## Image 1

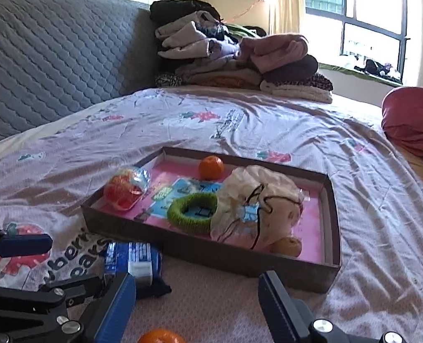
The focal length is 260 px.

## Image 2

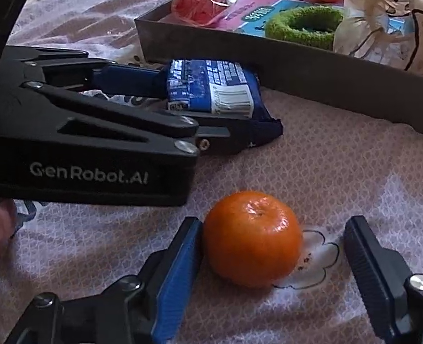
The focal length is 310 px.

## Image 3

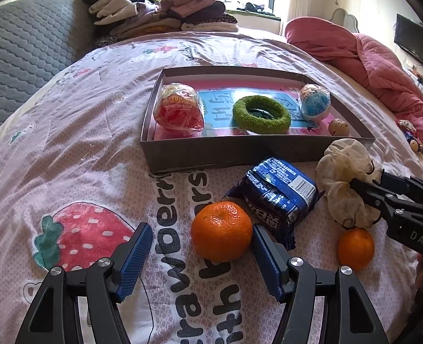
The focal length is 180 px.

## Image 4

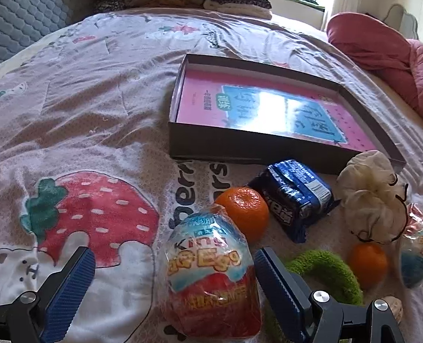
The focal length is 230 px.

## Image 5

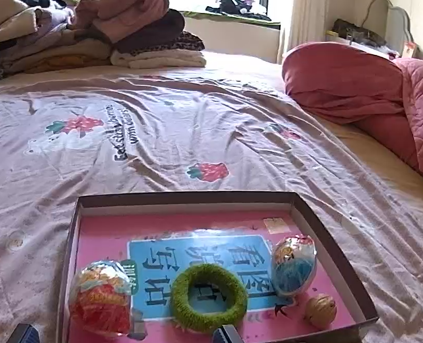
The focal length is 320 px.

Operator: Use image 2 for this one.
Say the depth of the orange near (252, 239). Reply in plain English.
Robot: It's 104 millimeters away.
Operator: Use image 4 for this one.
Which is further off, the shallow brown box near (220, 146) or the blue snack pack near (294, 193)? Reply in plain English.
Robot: The shallow brown box is the more distant one.
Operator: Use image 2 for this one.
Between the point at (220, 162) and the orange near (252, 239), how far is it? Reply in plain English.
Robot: 61 millimeters
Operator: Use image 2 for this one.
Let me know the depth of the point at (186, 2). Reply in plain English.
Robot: Approximately 232 millimeters.
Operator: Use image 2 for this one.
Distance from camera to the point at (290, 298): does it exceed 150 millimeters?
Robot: No
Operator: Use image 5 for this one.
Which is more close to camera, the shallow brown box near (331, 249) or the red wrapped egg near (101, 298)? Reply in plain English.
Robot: The red wrapped egg, it seems.
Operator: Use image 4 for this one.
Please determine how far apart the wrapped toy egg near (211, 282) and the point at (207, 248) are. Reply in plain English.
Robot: I get 17 millimeters.
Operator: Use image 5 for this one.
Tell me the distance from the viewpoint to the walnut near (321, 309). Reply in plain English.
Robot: Looks like 271 millimeters.
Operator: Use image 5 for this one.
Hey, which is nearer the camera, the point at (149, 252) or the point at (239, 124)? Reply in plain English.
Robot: The point at (149, 252), it seems.
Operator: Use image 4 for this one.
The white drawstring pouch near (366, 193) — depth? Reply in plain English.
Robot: Maybe 163 millimeters.
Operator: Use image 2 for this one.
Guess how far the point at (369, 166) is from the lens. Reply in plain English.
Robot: Estimated at 137 millimeters.
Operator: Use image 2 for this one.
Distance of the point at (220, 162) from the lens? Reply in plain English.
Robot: 157 millimeters or so.
